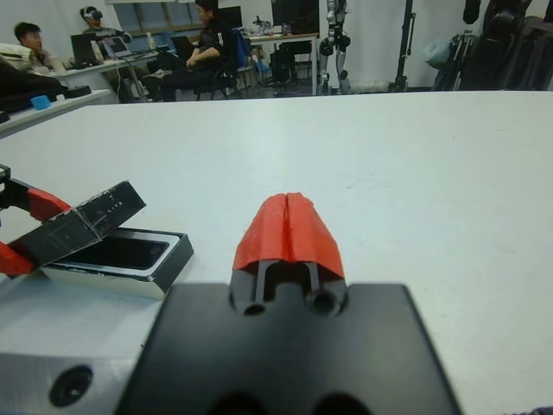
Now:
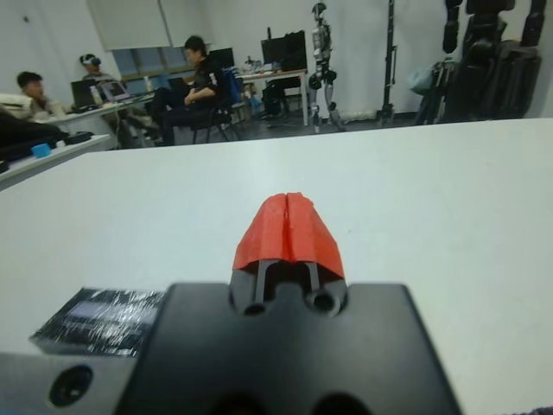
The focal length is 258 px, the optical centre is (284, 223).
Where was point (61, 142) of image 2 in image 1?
[61, 95]
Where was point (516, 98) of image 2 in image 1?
[535, 77]
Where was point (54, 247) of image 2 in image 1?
[54, 191]
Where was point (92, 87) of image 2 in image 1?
[92, 42]
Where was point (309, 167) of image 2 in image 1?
[314, 127]
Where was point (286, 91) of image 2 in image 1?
[296, 56]
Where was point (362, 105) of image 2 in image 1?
[374, 75]
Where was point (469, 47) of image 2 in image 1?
[491, 19]
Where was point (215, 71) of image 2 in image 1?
[224, 30]
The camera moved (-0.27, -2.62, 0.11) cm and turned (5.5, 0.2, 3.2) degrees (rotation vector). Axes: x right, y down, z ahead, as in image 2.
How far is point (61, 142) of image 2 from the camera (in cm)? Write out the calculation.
Same point in image 1: (61, 95)
Lens distortion: small
Corrected for the turn = (61, 95) rotated by (-5.5, -0.2, -3.2) degrees = (62, 136)
Parallax in y = 136 - 142 = -6 px, too small to triangulate
Depth by eye ≈ 104.7 cm
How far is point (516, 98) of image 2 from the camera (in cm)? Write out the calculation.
Same point in image 1: (535, 77)
Lens distortion: too large to triangulate
Depth by eye ≈ 165.8 cm
